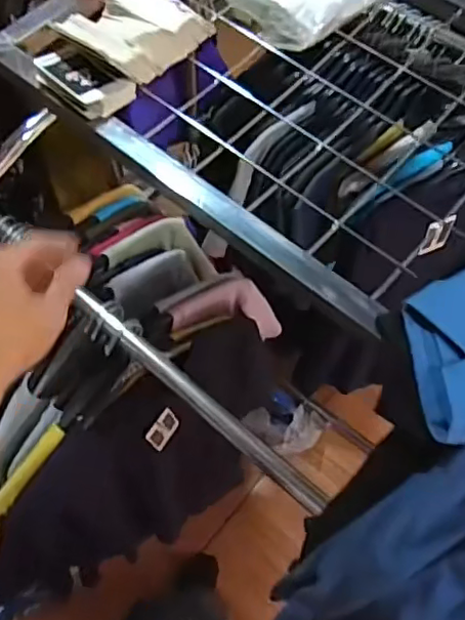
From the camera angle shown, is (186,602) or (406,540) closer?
(406,540)

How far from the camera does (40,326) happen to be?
0.45 meters

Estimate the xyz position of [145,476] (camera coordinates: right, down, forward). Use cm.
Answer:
(-14.1, 26.9, 97.1)

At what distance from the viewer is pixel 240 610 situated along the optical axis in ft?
4.46

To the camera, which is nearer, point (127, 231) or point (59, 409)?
point (59, 409)

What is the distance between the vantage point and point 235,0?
24.91 inches

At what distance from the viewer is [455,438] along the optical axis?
418 mm

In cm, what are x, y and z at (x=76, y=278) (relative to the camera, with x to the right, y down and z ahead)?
(-12.6, -2.6, 48.4)

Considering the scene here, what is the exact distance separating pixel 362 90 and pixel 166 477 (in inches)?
27.72

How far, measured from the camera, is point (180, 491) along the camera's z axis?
1117 mm

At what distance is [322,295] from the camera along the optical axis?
484mm

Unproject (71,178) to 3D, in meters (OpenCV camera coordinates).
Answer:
(-0.325, -0.264, 1.211)

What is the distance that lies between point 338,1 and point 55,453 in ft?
1.82

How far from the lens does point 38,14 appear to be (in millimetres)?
646

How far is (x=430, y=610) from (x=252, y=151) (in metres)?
0.68

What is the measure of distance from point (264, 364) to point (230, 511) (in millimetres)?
358

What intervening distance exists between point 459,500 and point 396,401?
3.32 inches

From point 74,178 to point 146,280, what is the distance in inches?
19.29

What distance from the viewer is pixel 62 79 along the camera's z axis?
56.7 centimetres

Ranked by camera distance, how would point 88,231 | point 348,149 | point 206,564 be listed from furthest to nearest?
point 206,564 → point 348,149 → point 88,231

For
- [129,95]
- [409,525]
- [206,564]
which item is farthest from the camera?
[206,564]

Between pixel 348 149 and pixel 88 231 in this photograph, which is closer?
pixel 88 231

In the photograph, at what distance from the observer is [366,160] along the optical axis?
3.073 ft
